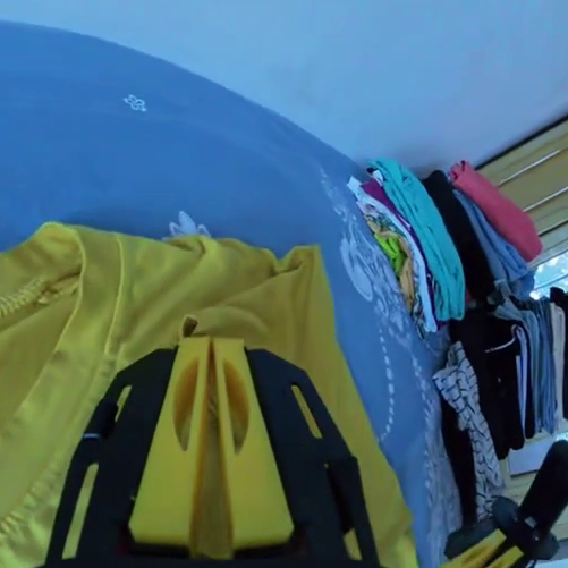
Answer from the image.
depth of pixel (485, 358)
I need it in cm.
Approximately 90.2 cm

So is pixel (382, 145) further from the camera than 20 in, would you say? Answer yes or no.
Yes

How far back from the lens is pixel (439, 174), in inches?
Approximately 39.7 in

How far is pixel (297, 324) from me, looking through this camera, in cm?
Approximately 31.6 cm

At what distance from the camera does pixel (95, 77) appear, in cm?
Approximately 27.4 cm

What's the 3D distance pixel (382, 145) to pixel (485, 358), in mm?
Approximately 725 mm

